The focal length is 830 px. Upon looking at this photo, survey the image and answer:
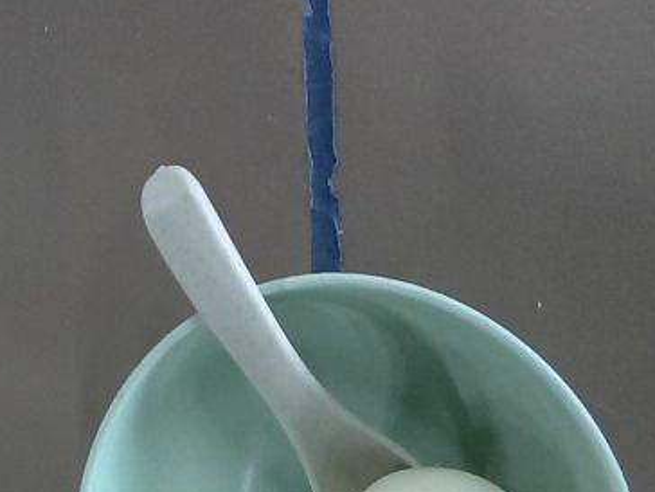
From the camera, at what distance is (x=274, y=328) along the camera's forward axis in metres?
0.22

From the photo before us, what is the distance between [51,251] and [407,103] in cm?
13.2

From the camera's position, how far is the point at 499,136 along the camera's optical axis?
0.27 m

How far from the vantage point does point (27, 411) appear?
0.926ft

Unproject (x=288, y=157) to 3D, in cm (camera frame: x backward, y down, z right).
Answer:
(-27.3, -2.9, -1.3)

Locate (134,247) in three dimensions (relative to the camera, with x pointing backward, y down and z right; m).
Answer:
(-0.279, 0.001, -0.066)

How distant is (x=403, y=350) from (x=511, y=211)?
5.9 centimetres

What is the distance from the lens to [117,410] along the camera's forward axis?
21.9 centimetres

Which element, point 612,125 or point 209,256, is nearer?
point 209,256

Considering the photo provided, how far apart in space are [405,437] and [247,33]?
0.14 meters

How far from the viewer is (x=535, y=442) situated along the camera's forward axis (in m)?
0.22

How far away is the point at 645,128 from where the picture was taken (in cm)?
25.9

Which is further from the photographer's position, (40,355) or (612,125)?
(40,355)

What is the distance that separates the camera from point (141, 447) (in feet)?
0.75

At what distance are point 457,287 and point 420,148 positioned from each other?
4.5 centimetres

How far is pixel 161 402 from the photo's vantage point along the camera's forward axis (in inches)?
8.97

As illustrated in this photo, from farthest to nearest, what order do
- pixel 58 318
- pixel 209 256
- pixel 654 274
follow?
pixel 58 318
pixel 654 274
pixel 209 256

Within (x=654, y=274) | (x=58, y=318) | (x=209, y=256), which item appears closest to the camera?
(x=209, y=256)

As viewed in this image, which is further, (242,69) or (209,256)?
(242,69)

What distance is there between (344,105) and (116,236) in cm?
9.0

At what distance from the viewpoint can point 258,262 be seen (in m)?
0.27

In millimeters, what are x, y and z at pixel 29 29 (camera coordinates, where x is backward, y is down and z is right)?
(-289, -79, -108)

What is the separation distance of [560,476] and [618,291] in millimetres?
65
